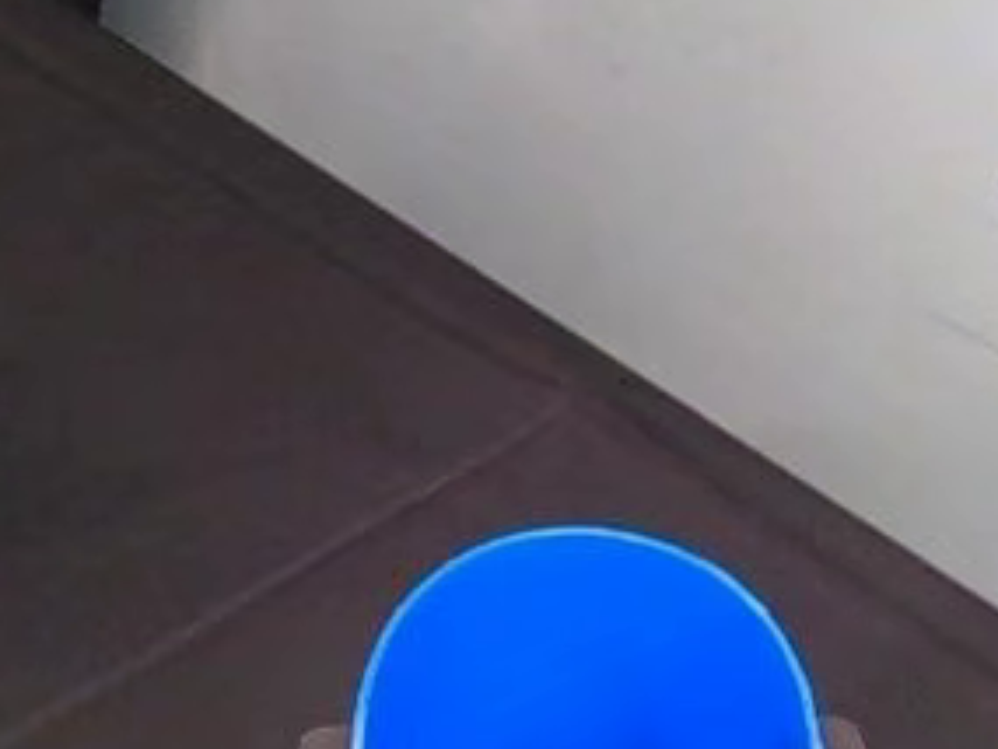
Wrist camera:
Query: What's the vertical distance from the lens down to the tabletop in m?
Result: 0.320m
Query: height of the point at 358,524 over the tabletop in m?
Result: 0.000m
